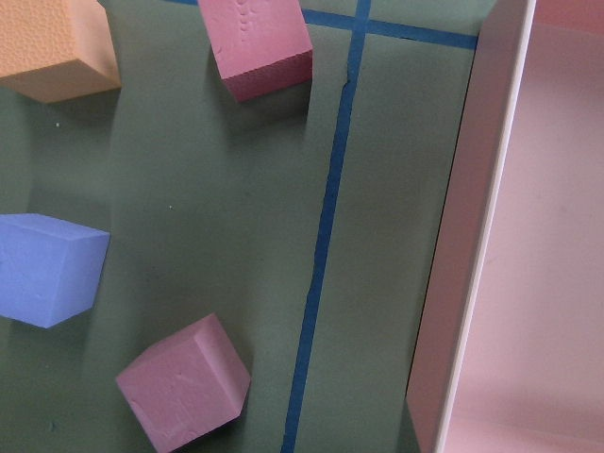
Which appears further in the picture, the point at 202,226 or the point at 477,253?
the point at 202,226

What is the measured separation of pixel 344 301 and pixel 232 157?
0.455 feet

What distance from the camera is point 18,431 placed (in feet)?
1.122

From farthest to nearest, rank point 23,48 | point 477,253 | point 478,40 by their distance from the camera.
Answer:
point 478,40
point 23,48
point 477,253

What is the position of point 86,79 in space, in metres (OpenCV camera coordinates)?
(-0.150, -0.101, 0.301)

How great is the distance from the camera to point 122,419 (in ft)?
1.115

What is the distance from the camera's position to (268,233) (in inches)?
13.04

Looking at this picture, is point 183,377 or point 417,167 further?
point 417,167

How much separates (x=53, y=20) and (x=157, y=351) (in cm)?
22.1

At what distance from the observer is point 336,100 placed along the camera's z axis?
12.84 inches

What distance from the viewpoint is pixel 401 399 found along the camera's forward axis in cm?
33.5

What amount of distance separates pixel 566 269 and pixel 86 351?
37.2 cm

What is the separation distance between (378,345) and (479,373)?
0.079 meters

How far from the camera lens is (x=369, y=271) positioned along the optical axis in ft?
1.087

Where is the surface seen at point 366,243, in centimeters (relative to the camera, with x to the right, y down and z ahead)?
(4.8, 1.4, 33.0)

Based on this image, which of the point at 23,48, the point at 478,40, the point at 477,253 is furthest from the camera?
the point at 478,40

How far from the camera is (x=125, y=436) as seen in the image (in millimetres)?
341

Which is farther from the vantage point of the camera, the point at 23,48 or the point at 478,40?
the point at 478,40

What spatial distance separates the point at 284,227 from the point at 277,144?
6.3cm

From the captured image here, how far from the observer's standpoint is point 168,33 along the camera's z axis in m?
0.326

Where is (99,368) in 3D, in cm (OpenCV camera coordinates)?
(-15.8, 11.1, 33.9)

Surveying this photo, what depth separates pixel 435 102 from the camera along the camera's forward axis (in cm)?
32.5

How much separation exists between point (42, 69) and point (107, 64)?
0.049 metres
